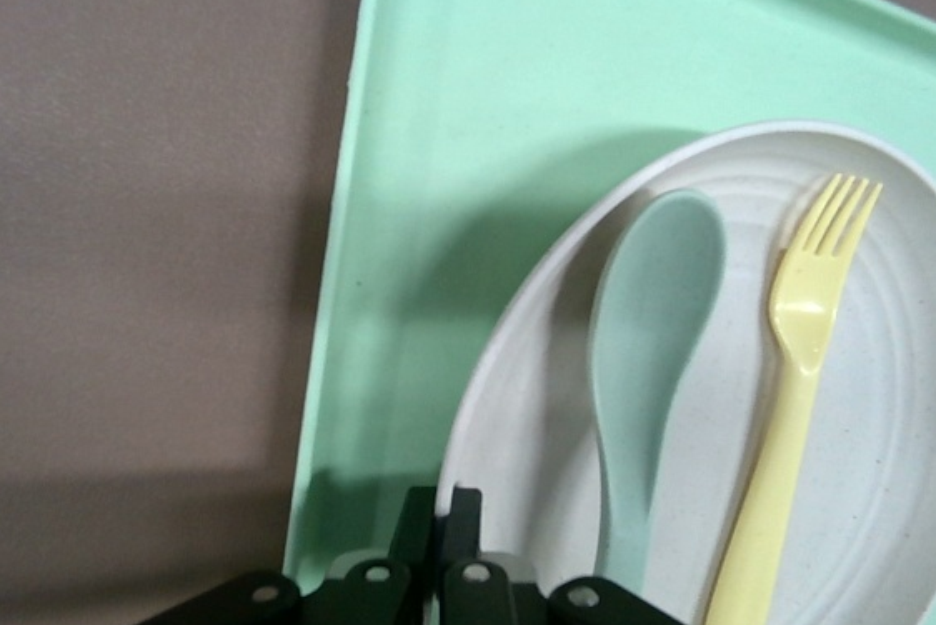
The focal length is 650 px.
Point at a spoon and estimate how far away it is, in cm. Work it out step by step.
Pixel: (662, 279)
Edges: (603, 503), (683, 190)
Size in the image = sqrt((683 - 603)^2 + (503 - 190)^2) = 323 px
Actual size ≈ 8.1 cm
Distance from the camera = focal length * actual size / size in the image = 650 * 8.1 / 323 = 16.3 cm
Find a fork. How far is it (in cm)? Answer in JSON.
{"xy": [808, 282], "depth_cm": 19.0}
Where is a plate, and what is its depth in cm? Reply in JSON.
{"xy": [901, 425], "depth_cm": 21.4}
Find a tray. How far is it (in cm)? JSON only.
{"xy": [550, 42], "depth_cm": 16.7}
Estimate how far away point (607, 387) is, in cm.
15.8
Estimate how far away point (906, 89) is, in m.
0.218
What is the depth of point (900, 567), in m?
0.213
